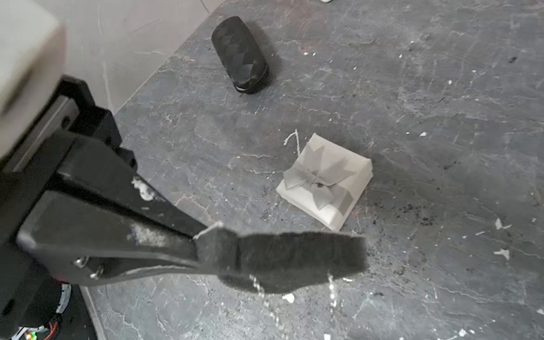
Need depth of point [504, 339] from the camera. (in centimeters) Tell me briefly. Looks like 24.2cm.
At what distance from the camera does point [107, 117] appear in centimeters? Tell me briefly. Close to 16.3cm.
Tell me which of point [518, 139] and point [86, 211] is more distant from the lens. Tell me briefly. Point [518, 139], by depth.
